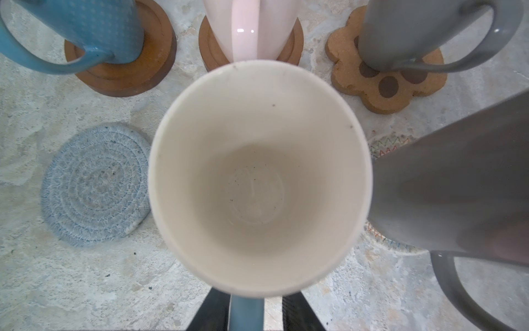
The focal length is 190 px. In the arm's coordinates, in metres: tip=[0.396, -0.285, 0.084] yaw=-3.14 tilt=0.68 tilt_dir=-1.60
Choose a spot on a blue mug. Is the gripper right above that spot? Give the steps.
Blue mug: pixel (100, 25)
Spot straight below the gripper: (253, 283)
Error right in the picture ≈ -0.119 m
Error up in the picture ≈ 0.168 m
Picture right, in the arm's axes = (cos(yaw), sin(yaw)) = (cos(-3.14), sin(-3.14)) = (-1.000, -0.002)
Picture up, in the arm's axes = (-sin(yaw), cos(yaw)) = (0.002, -1.000)
Move = error right · picture right + error up · picture up = -0.119 · (-1.000, -0.002) + 0.168 · (0.002, -1.000) = (0.119, -0.168) m
Goal = tip + move = (0.396, -0.285) + (0.119, -0.168) = (0.515, -0.453) m
Distance to move = √(0.119² + (-0.168)²) = 0.206 m
Lined up (within 0.02 m)? 0.206 ≥ 0.02, so no
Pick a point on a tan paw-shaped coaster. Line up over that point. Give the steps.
Tan paw-shaped coaster: pixel (386, 91)
Spot straight below the gripper: (253, 283)
Error right in the picture ≈ 0.138 m
Error up in the picture ≈ 0.149 m
Picture right, in the arm's axes = (cos(yaw), sin(yaw)) = (cos(-3.14), sin(-3.14)) = (-1.000, -0.002)
Picture up, in the arm's axes = (-sin(yaw), cos(yaw)) = (0.002, -1.000)
Move = error right · picture right + error up · picture up = 0.138 · (-1.000, -0.002) + 0.149 · (0.002, -1.000) = (-0.138, -0.149) m
Goal = tip + move = (0.396, -0.285) + (-0.138, -0.149) = (0.258, -0.434) m
Distance to move = √((-0.138)² + (-0.149)²) = 0.203 m
Lined up to begin with (within 0.02 m)? 0.203 ≥ 0.02, so no
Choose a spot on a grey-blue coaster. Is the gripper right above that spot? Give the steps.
Grey-blue coaster: pixel (94, 194)
Spot straight below the gripper: (253, 283)
Error right in the picture ≈ -0.145 m
Error up in the picture ≈ 0.051 m
Picture right, in the arm's axes = (cos(yaw), sin(yaw)) = (cos(-3.14), sin(-3.14)) = (-1.000, -0.002)
Picture up, in the arm's axes = (-sin(yaw), cos(yaw)) = (0.002, -1.000)
Move = error right · picture right + error up · picture up = -0.145 · (-1.000, -0.002) + 0.051 · (0.002, -1.000) = (0.145, -0.051) m
Goal = tip + move = (0.396, -0.285) + (0.145, -0.051) = (0.541, -0.336) m
Distance to move = √(0.145² + (-0.051)²) = 0.154 m
Lined up (within 0.02 m)? 0.154 ≥ 0.02, so no
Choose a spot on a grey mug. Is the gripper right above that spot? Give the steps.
Grey mug: pixel (406, 28)
Spot straight below the gripper: (253, 283)
Error right in the picture ≈ 0.118 m
Error up in the picture ≈ 0.164 m
Picture right, in the arm's axes = (cos(yaw), sin(yaw)) = (cos(-3.14), sin(-3.14)) = (-1.000, -0.002)
Picture up, in the arm's axes = (-sin(yaw), cos(yaw)) = (0.002, -1.000)
Move = error right · picture right + error up · picture up = 0.118 · (-1.000, -0.002) + 0.164 · (0.002, -1.000) = (-0.118, -0.164) m
Goal = tip + move = (0.396, -0.285) + (-0.118, -0.164) = (0.278, -0.449) m
Distance to move = √((-0.118)² + (-0.164)²) = 0.202 m
Lined up (within 0.02 m)? 0.202 ≥ 0.02, so no
